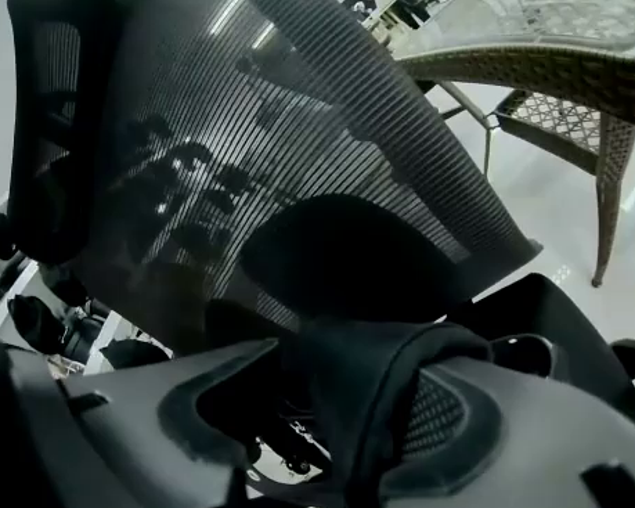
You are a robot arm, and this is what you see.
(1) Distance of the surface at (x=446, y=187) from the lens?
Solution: 12.6 cm
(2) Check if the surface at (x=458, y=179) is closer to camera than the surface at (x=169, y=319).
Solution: yes
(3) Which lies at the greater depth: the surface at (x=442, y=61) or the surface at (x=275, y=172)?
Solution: the surface at (x=442, y=61)
